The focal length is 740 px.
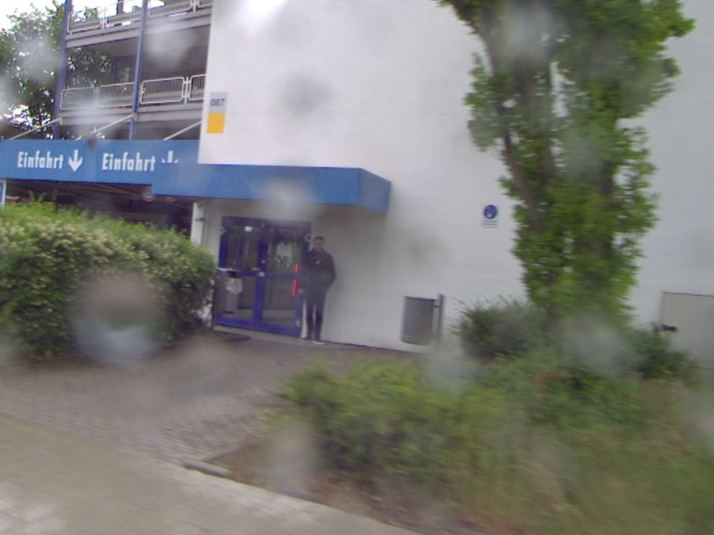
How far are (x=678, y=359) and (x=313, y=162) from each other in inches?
264

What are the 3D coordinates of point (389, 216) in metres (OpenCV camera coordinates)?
(0.55, -0.87, 13.46)

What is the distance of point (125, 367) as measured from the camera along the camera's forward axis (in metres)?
7.83

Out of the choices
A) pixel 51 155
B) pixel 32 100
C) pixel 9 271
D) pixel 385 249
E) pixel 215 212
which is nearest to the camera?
pixel 9 271

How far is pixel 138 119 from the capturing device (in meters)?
25.4

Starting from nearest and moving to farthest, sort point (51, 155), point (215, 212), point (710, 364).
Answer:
point (710, 364) → point (215, 212) → point (51, 155)

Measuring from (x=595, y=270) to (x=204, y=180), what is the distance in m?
8.18

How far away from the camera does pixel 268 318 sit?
16.7 m

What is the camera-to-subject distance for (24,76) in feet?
92.9

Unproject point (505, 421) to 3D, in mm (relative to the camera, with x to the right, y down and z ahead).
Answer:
(961, 987, 5155)

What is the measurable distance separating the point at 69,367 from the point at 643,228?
5.60 m

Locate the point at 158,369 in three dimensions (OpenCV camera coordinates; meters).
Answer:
(-2.24, 1.12, 8.08)

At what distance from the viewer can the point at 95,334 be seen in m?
8.75

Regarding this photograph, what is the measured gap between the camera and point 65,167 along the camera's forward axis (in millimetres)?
17506

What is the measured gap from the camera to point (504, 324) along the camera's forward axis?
1217 centimetres

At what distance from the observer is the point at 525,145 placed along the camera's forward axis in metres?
6.91

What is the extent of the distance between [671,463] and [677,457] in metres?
0.15

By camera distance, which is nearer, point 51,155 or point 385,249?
point 385,249

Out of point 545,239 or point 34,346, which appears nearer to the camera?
point 545,239

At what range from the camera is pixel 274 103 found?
1433 centimetres

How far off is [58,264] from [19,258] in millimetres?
615

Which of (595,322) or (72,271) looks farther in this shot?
(72,271)

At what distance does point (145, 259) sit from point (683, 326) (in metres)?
7.76
